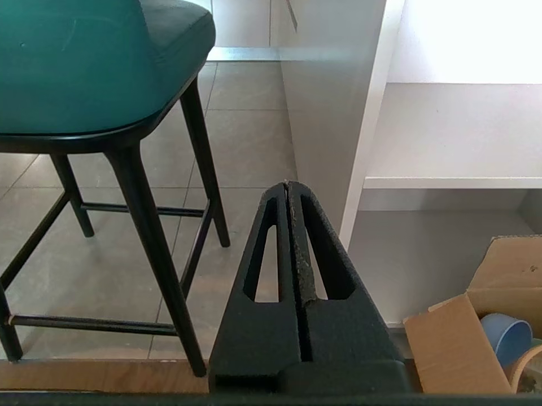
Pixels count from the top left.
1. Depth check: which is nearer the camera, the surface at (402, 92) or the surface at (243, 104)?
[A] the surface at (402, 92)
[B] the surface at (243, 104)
A
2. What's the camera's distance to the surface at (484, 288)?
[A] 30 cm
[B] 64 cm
B
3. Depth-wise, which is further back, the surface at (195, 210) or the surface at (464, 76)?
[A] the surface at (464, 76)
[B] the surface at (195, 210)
B
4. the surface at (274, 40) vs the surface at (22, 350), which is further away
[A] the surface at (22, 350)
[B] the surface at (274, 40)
B
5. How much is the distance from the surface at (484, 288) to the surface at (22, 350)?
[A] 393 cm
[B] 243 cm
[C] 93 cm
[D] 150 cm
C
